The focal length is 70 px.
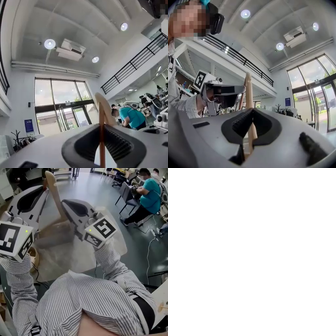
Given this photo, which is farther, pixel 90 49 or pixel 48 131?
pixel 90 49

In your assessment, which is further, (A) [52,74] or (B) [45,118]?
(A) [52,74]

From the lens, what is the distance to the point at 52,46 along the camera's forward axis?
123.74 inches

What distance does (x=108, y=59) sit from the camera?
5.436 metres

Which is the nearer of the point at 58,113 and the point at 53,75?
the point at 58,113

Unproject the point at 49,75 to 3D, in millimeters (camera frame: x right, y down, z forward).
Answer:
(-2137, -553, 4049)

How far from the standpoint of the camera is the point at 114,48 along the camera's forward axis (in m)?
4.896

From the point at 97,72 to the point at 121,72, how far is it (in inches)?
96.71

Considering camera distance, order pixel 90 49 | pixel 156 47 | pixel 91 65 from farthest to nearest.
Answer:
pixel 91 65 > pixel 90 49 > pixel 156 47

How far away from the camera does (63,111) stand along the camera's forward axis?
289.0cm

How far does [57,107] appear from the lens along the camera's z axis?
3.331 meters

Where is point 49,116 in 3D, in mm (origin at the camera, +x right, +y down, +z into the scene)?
(-1704, 1458, 2895)

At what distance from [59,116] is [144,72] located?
5403 mm

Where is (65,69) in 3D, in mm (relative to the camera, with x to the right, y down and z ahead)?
(-1197, -954, 4455)

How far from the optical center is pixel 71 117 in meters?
3.367

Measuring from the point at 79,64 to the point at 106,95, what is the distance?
3613 mm

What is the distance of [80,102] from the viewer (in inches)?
165.75

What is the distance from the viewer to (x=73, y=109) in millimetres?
3740

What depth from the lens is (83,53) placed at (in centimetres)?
527.4

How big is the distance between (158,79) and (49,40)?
9568 millimetres

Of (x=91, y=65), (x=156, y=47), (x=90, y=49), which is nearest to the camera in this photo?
(x=156, y=47)

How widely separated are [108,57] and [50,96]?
5.218 m

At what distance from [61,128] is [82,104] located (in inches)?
75.41
